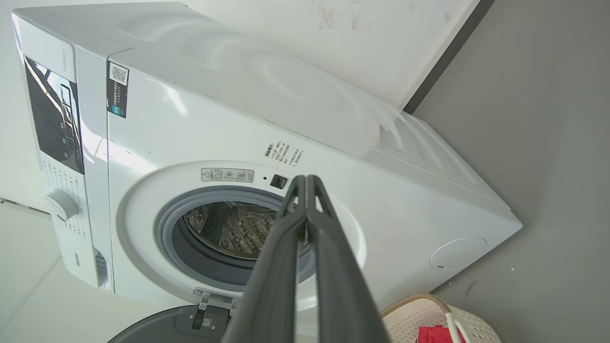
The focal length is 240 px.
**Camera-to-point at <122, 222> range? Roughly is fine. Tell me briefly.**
It's 42 centimeters away.

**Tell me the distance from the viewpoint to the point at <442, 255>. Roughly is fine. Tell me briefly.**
47 centimeters.

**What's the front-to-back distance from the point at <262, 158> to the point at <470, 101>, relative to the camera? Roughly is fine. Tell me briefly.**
Just about 35 centimeters.

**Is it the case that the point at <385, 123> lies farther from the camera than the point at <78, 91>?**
Yep

